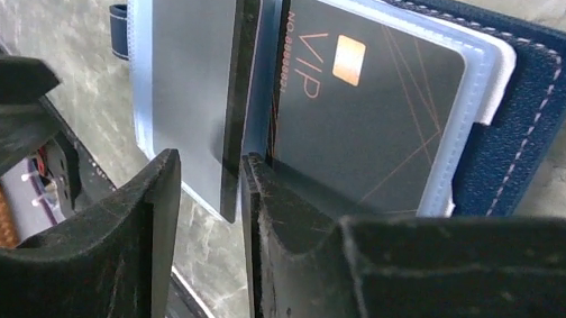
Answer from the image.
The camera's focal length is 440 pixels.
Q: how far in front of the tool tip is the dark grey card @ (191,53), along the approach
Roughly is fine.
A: 1 inch
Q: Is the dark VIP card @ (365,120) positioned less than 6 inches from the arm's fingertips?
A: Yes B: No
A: A
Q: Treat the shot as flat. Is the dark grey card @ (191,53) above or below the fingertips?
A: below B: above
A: B
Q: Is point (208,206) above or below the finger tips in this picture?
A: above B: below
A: B
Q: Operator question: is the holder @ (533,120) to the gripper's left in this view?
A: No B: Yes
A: A
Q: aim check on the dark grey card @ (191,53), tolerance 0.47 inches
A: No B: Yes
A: A
